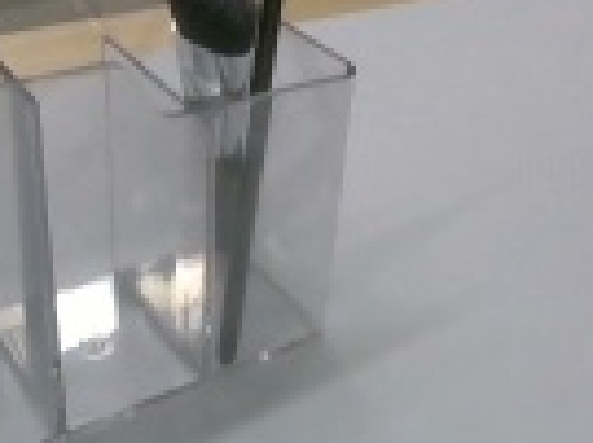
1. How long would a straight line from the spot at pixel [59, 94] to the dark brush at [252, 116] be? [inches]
About 1.9 inches
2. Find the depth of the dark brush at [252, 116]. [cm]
About 22.2 centimetres
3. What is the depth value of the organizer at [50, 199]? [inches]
About 8.0 inches
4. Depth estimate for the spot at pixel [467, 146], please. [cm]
About 38.9 centimetres
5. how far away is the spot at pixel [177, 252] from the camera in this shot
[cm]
About 23.1 centimetres
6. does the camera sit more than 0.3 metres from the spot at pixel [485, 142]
Yep
